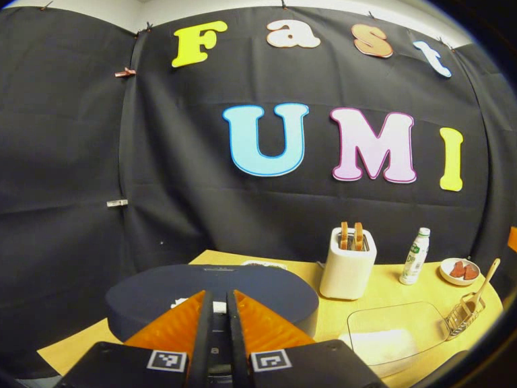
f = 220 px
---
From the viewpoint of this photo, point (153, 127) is 82.3 centimetres away.
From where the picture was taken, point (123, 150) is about 82.5 centimetres away.
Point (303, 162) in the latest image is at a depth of 77.5 centimetres.
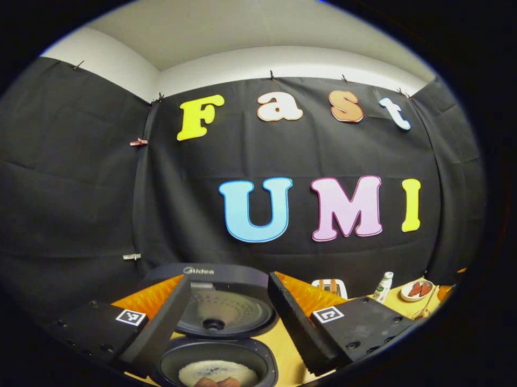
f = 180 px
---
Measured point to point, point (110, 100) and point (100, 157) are 40.7 centimetres apart.
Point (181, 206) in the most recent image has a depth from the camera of 76.1 centimetres.
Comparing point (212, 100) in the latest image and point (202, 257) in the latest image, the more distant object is point (212, 100) in the latest image.
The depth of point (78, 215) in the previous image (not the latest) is 61.9 centimetres.
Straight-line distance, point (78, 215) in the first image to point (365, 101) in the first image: 124.4 centimetres.
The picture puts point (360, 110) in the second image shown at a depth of 72.2 centimetres.
